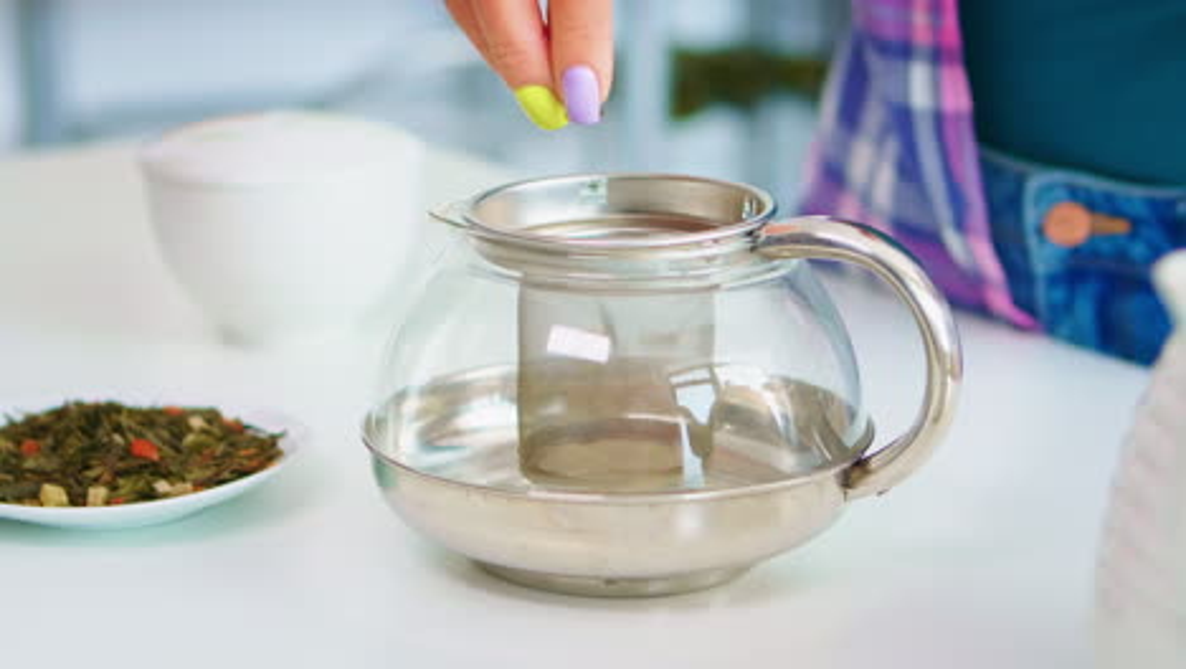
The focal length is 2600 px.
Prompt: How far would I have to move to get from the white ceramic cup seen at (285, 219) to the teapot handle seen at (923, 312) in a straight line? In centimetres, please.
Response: 36.0

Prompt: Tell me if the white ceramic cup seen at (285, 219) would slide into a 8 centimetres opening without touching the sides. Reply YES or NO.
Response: NO.

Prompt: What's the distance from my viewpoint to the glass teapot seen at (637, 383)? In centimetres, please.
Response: 78.2

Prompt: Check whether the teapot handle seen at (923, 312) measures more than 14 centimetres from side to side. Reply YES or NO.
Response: NO.

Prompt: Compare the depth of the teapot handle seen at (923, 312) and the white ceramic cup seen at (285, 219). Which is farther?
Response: white ceramic cup

